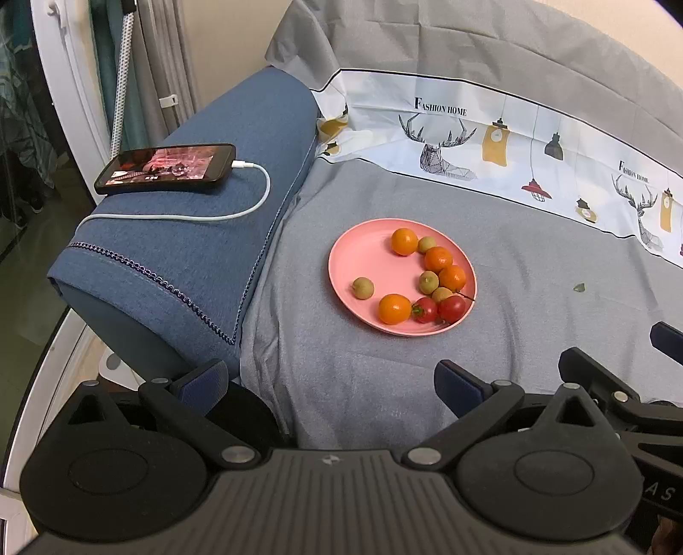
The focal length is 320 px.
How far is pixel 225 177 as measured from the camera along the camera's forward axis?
0.984 feet

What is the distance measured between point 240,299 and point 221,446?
297mm

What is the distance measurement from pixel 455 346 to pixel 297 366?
7.53 inches

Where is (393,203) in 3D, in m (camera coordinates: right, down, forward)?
(0.103, -0.141, 0.529)

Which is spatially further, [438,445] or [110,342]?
[110,342]

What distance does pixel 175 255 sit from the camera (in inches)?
10.07

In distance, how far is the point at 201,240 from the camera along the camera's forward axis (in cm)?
27.9

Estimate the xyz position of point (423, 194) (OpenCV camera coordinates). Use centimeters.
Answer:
(16.5, -16.9, 55.4)

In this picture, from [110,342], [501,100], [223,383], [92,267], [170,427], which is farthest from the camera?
[501,100]

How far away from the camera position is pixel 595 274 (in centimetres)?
44.2

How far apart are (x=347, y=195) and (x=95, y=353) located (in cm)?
97.0

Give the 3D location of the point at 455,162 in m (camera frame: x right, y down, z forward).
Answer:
(0.268, -0.272, 0.625)

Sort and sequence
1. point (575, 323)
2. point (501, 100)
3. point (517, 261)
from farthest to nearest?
point (501, 100), point (517, 261), point (575, 323)

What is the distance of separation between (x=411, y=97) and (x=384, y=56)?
0.12m

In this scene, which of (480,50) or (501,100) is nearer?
(480,50)

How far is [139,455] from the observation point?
51 mm

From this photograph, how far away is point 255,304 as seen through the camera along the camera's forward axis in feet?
1.20

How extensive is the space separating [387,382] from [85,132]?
43.47 inches

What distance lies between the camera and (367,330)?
372 mm

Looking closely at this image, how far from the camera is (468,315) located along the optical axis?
392mm

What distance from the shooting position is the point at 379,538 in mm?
38

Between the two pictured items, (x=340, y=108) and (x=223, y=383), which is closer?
(x=223, y=383)

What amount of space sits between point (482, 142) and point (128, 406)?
790mm
